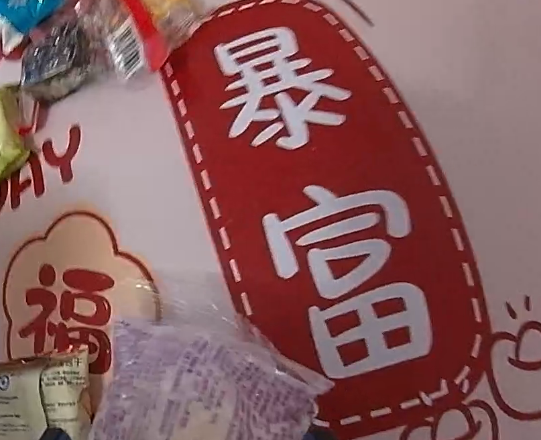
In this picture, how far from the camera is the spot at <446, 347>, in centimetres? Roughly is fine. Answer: 13
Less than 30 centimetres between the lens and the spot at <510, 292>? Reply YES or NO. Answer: YES
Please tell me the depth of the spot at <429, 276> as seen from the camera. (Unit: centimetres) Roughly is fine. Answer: 14
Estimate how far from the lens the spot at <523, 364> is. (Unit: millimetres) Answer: 128
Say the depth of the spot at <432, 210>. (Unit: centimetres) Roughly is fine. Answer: 15
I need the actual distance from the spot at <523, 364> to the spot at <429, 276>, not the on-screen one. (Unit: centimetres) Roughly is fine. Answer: 5
